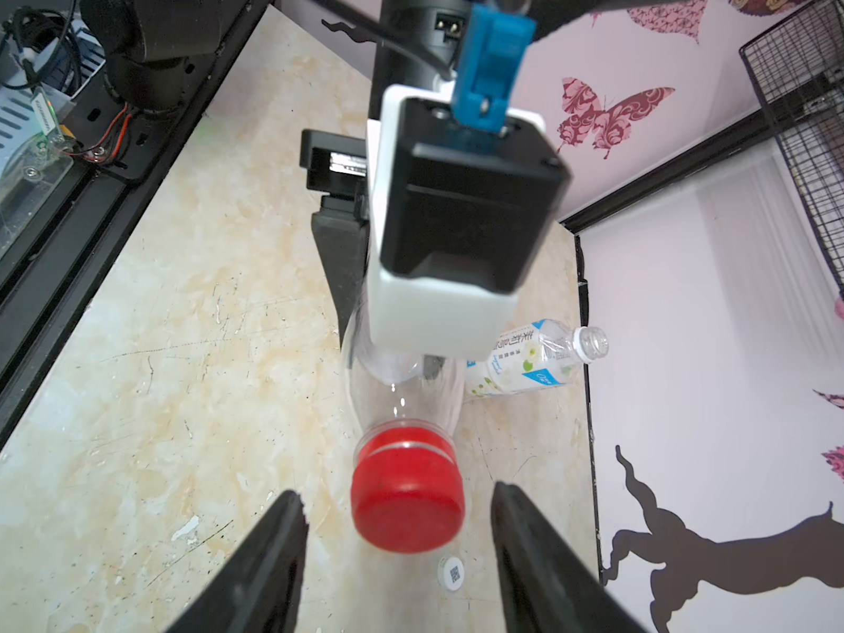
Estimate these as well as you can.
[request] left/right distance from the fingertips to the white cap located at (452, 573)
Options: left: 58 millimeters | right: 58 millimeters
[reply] right: 58 millimeters
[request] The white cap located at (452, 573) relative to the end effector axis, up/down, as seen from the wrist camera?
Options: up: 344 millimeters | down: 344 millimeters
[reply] down: 344 millimeters
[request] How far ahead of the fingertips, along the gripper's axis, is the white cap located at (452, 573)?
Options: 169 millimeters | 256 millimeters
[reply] 169 millimeters
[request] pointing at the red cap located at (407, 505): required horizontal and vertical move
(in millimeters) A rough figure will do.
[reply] Right: 2 millimeters, up: 4 millimeters
